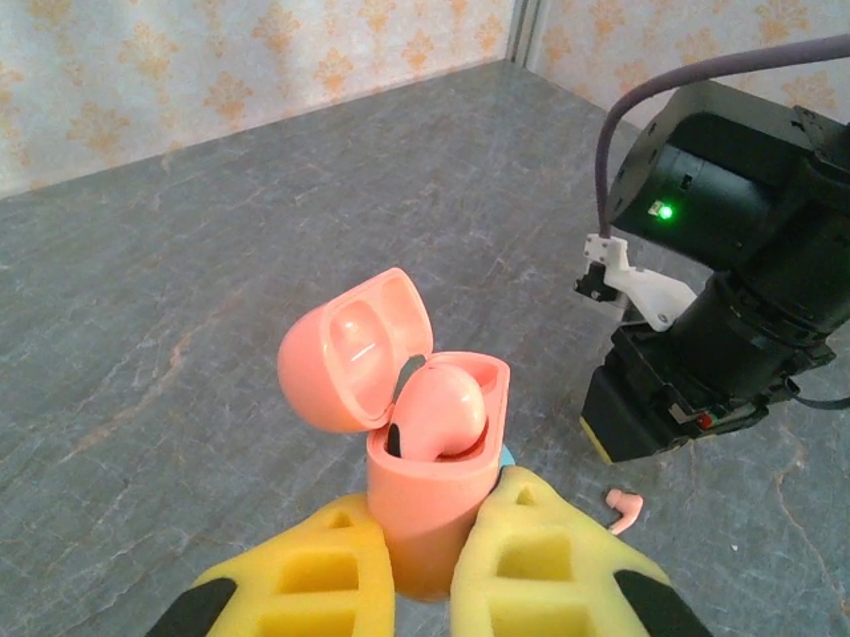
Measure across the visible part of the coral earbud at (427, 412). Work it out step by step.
Actual span ≈ 1.5 cm
Edge pixels: (392, 412), (485, 412)
Apparent span = 485 − 392 = 93 px
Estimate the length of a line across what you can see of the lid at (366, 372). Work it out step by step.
Actual span ≈ 2.2 cm
Edge pixels: (328, 301), (388, 413)
Apparent span = √((388 − 328)² + (413 − 301)²) = 127 px
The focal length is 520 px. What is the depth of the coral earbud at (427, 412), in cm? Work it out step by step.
Depth = focal length × actual span ÷ apparent span = 520 × 1.5 ÷ 93 = 8.4 cm
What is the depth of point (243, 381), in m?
0.386
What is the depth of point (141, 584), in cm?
29.0
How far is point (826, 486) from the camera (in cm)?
36.9
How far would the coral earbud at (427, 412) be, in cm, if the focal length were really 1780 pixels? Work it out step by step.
Depth = focal length × actual span ÷ apparent span = 1780 × 1.5 ÷ 93 = 28.7 cm
